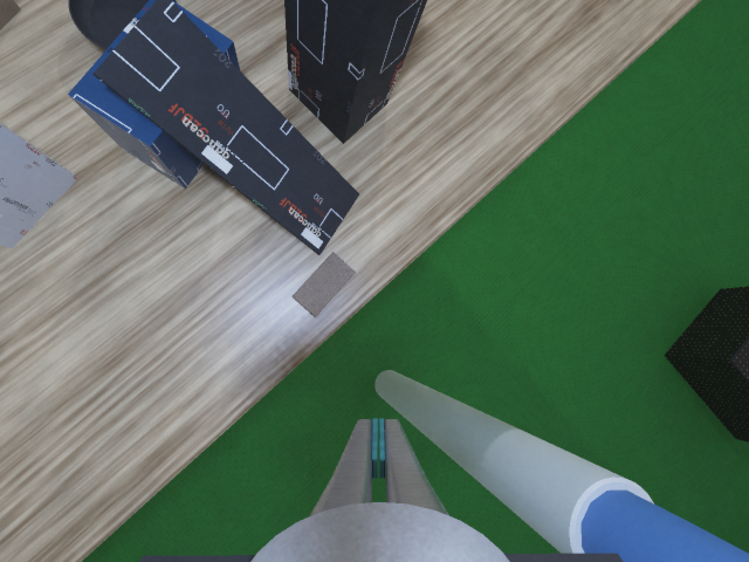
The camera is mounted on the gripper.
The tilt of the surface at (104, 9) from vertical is 90°.
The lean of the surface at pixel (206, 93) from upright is 56°.
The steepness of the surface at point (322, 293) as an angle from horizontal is 0°.
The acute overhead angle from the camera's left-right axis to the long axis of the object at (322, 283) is 49°.
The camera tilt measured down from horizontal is 78°.
